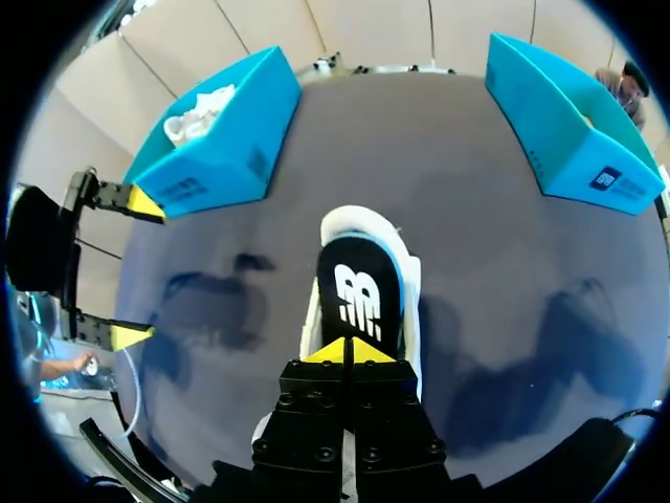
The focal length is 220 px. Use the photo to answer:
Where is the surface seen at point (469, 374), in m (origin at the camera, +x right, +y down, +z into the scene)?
(0.126, 0.122, 0.183)

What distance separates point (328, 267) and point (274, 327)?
5.85 inches

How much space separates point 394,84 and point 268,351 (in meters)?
0.506

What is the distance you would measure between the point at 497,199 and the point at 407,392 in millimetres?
262

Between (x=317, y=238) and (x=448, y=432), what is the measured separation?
0.277 metres

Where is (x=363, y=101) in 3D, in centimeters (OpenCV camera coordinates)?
(2.6, -28.7, 33.0)

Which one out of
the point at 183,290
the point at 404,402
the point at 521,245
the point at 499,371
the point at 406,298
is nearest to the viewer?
the point at 404,402

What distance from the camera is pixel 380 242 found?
0.404ft

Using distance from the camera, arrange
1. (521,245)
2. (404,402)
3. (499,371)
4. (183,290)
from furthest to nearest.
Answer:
(183,290) → (521,245) → (499,371) → (404,402)

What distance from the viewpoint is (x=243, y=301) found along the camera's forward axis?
262 millimetres

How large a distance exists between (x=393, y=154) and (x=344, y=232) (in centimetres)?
20.4

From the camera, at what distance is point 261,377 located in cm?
22.7

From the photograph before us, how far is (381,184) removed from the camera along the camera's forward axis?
0.267 m

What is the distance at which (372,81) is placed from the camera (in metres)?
0.352

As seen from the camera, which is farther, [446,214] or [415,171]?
[415,171]

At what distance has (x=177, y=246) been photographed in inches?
12.95

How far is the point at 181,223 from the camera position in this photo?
34.4 cm

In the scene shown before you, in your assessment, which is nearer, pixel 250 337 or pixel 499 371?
pixel 499 371

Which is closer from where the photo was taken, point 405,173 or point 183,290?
point 405,173

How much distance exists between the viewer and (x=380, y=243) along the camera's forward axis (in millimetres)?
123

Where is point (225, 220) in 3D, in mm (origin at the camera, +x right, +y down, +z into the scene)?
(-199, -60, 311)

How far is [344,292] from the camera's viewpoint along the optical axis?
0.141 m

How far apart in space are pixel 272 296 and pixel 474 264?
23.8cm
